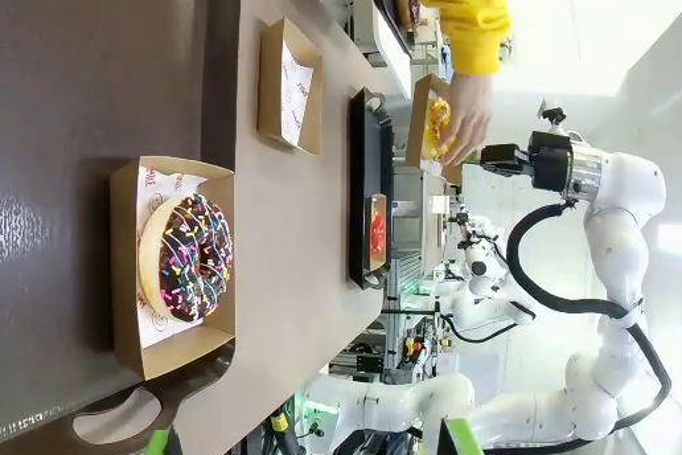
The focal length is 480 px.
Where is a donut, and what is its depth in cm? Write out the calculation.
Pixel: (185, 255)
Edges: (185, 197), (185, 320)
Size in pixels = 320 − 197 = 123 px
Physical size ≈ 8.9 cm
Distance = focal length × physical size ÷ size in pixels = 480 × 8.9 ÷ 123 = 34.7 cm
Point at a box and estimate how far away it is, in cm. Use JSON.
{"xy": [190, 344], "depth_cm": 36.8}
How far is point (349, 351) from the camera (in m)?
2.711
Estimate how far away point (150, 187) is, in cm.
31.3
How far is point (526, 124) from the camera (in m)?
4.227
